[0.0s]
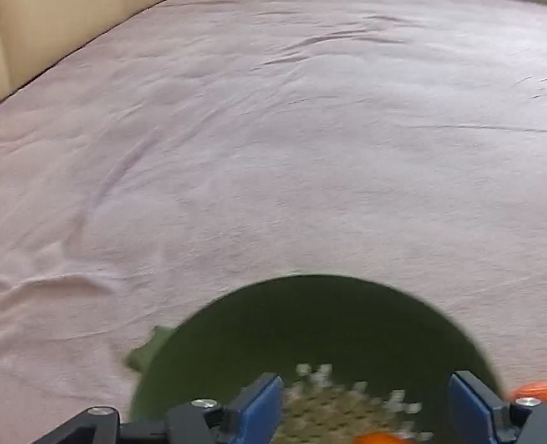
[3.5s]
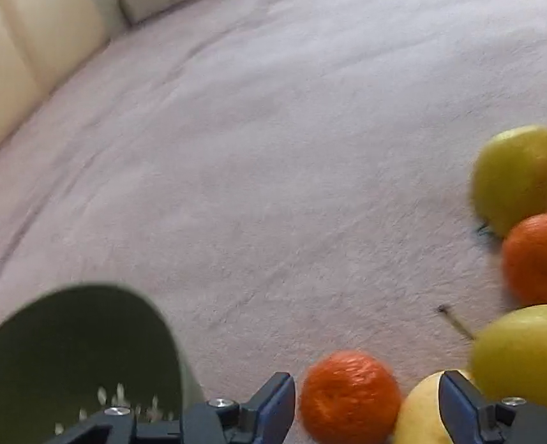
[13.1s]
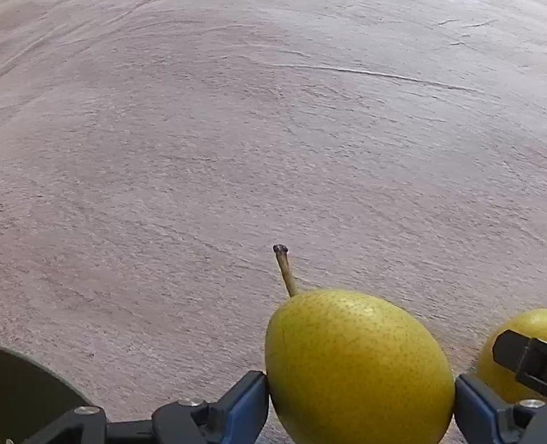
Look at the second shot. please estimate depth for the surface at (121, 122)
~71.8 cm

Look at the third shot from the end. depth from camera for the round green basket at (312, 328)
~30.3 cm

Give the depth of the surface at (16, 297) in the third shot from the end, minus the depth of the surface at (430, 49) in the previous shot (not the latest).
-6.7 cm

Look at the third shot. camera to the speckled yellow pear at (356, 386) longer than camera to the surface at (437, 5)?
No

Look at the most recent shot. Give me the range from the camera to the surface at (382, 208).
~33.1 cm

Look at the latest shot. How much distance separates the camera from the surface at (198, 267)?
~28.6 cm

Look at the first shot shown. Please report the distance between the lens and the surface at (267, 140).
~59.0 cm

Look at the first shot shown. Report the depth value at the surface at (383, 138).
~57.0 cm

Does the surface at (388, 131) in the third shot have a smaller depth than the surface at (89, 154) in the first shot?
Yes

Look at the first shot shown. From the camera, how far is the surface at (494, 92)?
~67.4 cm

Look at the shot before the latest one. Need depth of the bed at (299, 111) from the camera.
~47.3 cm

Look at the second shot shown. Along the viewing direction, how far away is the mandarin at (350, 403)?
~18.3 cm

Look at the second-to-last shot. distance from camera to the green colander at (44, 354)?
~25.9 cm

